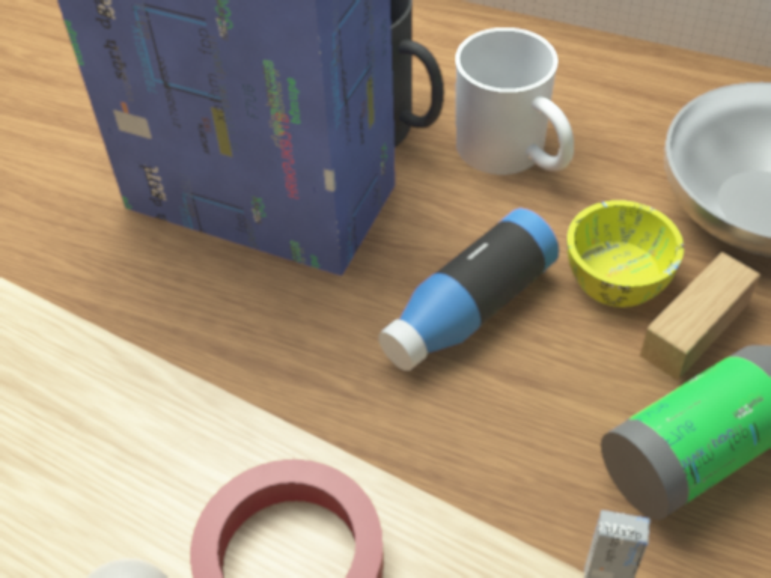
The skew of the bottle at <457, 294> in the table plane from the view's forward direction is 47 deg.
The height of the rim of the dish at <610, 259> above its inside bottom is 30 mm.
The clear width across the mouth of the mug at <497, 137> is 68 mm.
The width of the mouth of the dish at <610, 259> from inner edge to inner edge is 68 mm.
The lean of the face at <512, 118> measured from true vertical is 1 deg.
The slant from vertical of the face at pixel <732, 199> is 90 deg.
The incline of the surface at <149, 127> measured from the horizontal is 90 deg.
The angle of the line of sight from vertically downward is 39 deg.
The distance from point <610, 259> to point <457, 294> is 133 mm.
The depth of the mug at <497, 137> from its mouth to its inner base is 80 mm.
